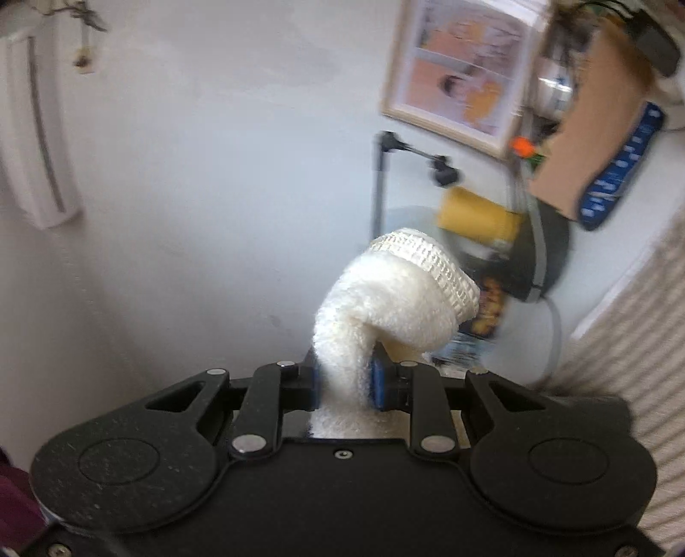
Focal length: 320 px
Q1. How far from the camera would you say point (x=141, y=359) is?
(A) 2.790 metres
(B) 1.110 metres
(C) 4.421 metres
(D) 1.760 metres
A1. D

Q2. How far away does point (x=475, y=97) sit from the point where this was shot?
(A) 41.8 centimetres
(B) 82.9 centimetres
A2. A

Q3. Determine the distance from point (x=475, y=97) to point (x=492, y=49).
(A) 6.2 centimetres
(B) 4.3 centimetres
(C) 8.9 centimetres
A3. C

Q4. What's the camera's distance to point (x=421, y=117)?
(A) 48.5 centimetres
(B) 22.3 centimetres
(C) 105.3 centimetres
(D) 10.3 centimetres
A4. A

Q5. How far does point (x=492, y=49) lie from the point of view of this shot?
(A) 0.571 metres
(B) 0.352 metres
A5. B

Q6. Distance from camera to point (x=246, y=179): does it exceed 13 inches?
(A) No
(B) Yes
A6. B

